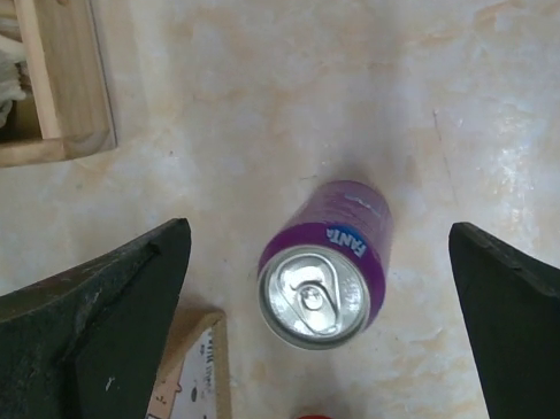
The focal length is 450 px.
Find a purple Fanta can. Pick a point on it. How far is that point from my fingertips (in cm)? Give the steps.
Where the fingertips would meet: pixel (319, 222), depth ≈ 14.9 cm
Purple Fanta can: pixel (324, 265), depth ≈ 20.8 cm
Forward = object depth - fingertip depth = 20.8 - 14.9 = 5.9 cm
Right of the fingertips ≈ 0.1 cm
Down from the fingertips ≈ 2.8 cm
Straight-line distance = √(forward² + right² + down²) = √(5.9² + 0.1² + 2.8²) = 6.5 cm
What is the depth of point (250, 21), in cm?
30.7
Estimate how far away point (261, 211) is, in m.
0.331
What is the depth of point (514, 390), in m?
0.097
